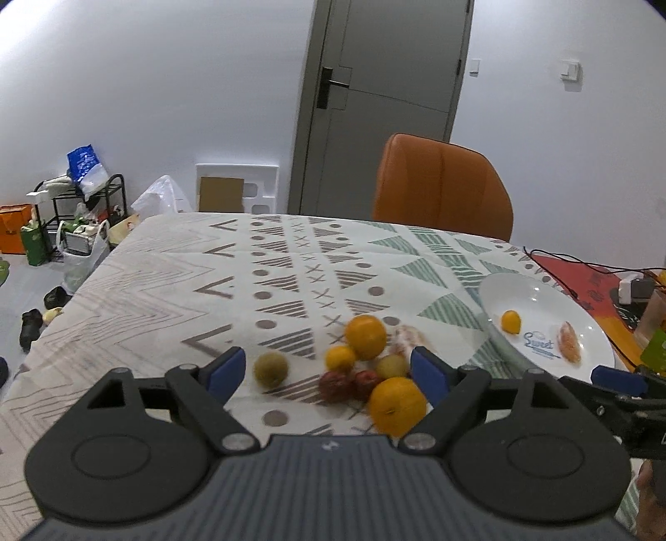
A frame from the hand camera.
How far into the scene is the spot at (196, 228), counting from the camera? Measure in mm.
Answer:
434 millimeters
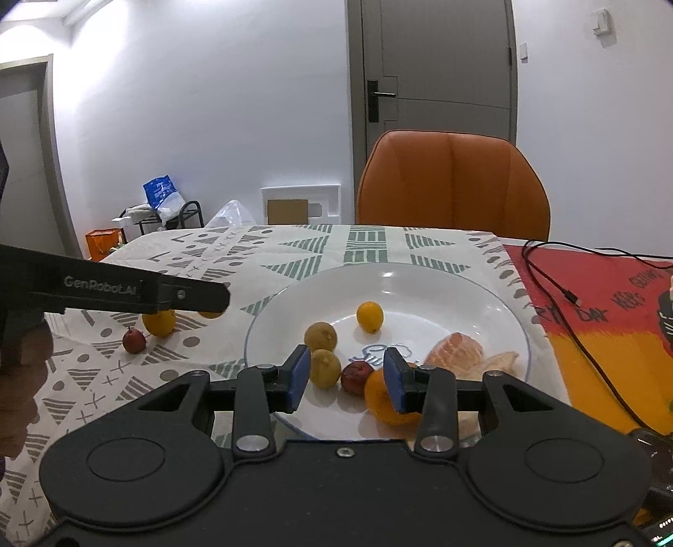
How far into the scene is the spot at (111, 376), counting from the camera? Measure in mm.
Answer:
223 millimeters
